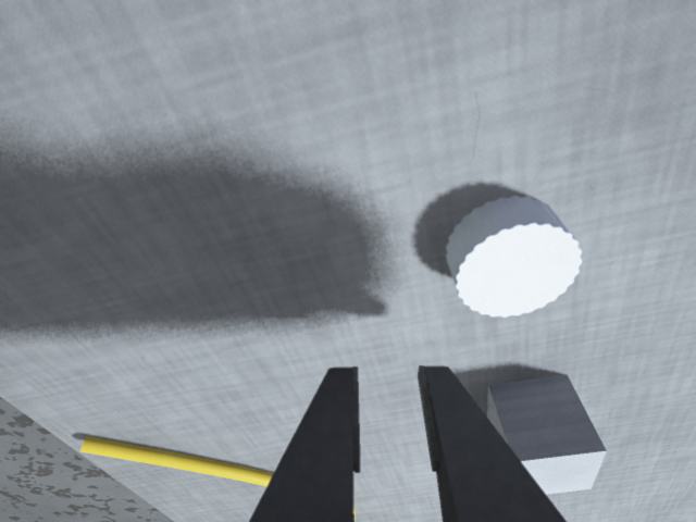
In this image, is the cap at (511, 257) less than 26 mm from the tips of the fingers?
no
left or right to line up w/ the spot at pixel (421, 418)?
right
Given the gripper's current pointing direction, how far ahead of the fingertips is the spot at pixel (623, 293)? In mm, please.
21 mm
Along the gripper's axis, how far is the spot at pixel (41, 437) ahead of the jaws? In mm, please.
17 mm
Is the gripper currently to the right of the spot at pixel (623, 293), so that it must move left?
no
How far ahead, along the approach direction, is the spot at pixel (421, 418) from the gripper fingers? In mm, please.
19 mm
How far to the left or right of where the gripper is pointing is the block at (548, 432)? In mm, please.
right 56 mm
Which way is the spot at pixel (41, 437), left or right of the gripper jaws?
left
